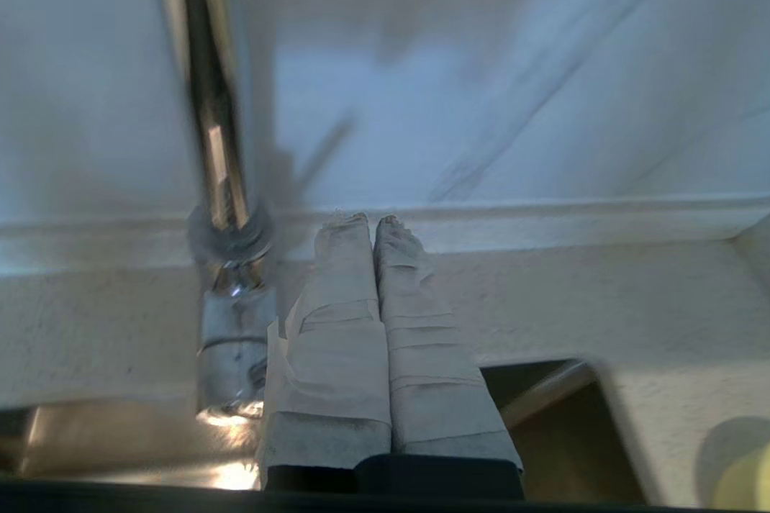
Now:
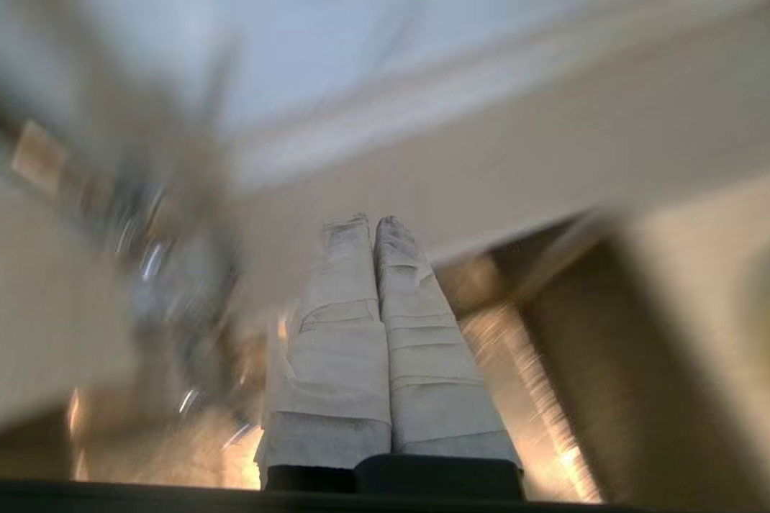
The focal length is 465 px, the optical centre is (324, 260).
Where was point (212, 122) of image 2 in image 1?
[304, 196]
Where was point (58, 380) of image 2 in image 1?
[84, 379]
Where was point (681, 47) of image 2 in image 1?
[672, 248]
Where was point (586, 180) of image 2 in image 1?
[590, 331]
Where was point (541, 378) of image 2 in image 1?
out of view
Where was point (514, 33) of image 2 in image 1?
[553, 200]
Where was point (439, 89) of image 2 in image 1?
[485, 225]
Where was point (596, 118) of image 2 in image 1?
[602, 283]
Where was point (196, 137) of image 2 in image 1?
[286, 203]
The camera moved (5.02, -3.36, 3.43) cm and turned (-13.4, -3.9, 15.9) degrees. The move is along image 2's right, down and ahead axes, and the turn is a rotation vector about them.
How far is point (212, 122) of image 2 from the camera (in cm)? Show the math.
In image 1: (304, 196)
Lens distortion: small
With the camera's turn undone = (304, 196) rotated by (13.4, 3.9, -15.9) degrees = (302, 85)
Shift in x = 302 - 212 = 90 px
Pixels from centre = 302 - 324 = -22 px
Depth = (focal length * move right - pixels from centre * move ahead) / shift = (465 * 5.02 - (-22) * 3.43) / 90 = (2334.3 - (-75.46)) / 90 = 2409.76 / 90 = 26.8 cm
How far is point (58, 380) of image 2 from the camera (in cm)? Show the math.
In image 1: (84, 379)
Lens distortion: small
With the camera's turn undone = (84, 379) rotated by (13.4, 3.9, -15.9) degrees = (156, 319)
Shift in x = 156 - 58 = 98 px
Pixels from centre = 156 - 324 = -168 px
Depth = (focal length * move right - pixels from centre * move ahead) / shift = (465 * 5.02 - (-168) * 3.43) / 98 = (2334.3 - (-576.24)) / 98 = 2910.54 / 98 = 29.7 cm
